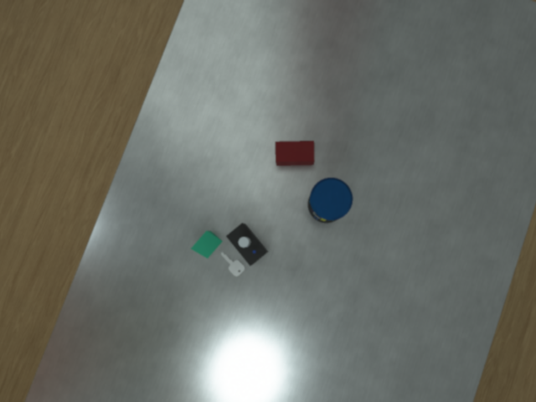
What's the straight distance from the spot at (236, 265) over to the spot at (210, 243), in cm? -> 6.1 cm.
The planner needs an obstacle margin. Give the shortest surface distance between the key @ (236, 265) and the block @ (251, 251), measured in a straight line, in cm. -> 1.4 cm.
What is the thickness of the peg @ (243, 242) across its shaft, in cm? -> 1.6 cm.
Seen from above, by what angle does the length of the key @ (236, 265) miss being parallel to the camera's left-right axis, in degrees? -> 46 degrees.
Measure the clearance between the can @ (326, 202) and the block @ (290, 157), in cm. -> 4.2 cm.
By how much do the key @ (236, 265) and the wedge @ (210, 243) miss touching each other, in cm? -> 1.2 cm.
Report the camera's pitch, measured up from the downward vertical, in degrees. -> 6 degrees.
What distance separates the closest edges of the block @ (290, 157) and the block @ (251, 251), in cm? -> 11.8 cm.
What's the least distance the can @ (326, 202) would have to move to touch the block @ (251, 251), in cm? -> 9.9 cm.
